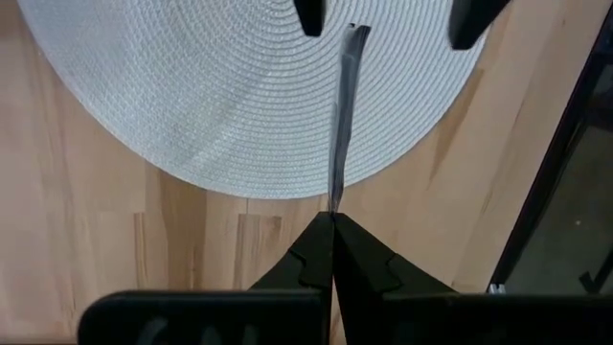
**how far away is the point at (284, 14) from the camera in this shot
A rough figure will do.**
about 10 inches

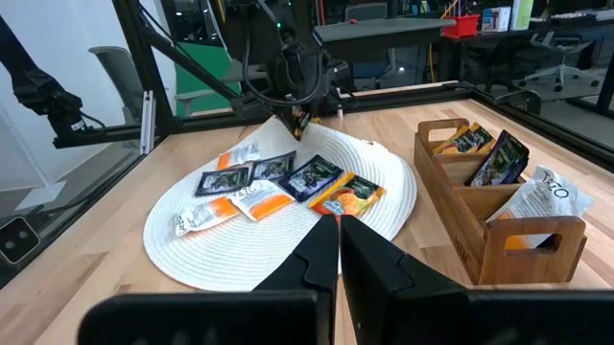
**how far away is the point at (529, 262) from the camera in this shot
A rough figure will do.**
about 10 inches

